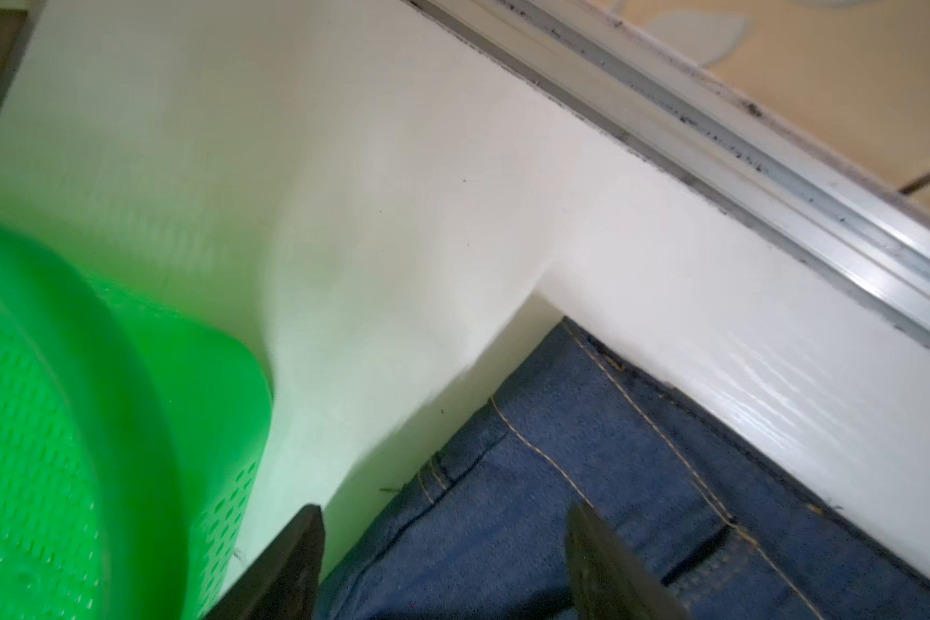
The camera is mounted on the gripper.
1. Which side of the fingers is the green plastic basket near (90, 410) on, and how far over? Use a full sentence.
The left-right offset of the green plastic basket near (90, 410) with respect to the end effector is 65 mm to the left.
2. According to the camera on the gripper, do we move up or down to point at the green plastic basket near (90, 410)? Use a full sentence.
In the gripper's camera frame, the direction toward the green plastic basket near (90, 410) is up.
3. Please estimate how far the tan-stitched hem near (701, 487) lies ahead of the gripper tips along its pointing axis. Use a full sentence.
In the pointing direction, the distance still to close between the jaws and the tan-stitched hem near (701, 487) is 32 mm.
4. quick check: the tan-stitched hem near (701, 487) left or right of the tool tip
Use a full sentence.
Horizontally, the tan-stitched hem near (701, 487) is offset from the gripper to the right.
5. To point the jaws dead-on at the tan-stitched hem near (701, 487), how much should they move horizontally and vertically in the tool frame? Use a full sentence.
The gripper should go 98 mm to the right and 27 mm down.
